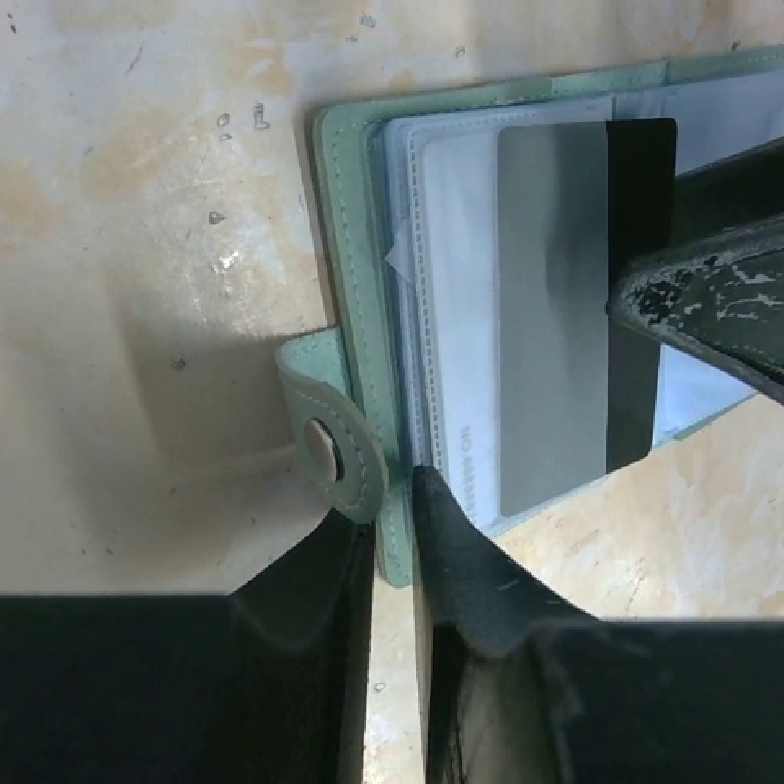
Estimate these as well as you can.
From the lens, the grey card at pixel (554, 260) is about 15.4 centimetres away.
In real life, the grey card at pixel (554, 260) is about 8.5 centimetres long.
